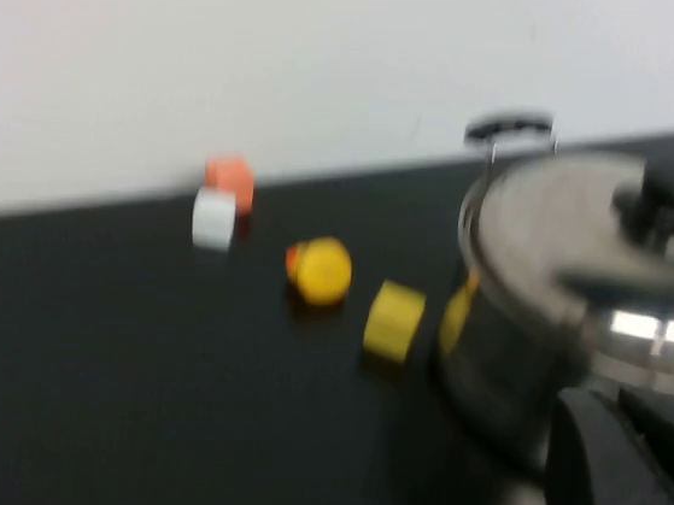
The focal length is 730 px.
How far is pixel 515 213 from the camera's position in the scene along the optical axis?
0.445 meters

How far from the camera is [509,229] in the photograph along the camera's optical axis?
0.435 m

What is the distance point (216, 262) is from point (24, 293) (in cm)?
15.5

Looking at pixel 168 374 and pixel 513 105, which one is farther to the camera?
pixel 513 105

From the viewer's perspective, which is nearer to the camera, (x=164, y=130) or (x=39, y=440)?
(x=39, y=440)

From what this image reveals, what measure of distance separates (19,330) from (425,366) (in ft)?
1.007

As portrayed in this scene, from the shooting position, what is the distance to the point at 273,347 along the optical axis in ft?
1.840

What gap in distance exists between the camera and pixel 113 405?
504mm

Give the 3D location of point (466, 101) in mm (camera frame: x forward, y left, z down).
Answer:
(768, -135, -158)

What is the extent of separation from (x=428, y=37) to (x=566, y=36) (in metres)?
0.159

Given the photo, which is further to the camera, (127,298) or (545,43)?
(545,43)

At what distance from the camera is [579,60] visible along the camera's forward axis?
2.577ft

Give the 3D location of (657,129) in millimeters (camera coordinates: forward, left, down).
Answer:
(898, -389, -149)

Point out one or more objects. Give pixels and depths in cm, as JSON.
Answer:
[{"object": "pot", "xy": [499, 342], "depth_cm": 44.3}, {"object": "lid", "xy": [573, 216], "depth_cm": 44.3}]

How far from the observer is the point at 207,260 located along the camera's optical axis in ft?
2.077

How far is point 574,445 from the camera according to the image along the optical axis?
3.89 inches

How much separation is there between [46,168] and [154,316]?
0.184 meters

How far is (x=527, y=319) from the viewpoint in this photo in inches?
16.20
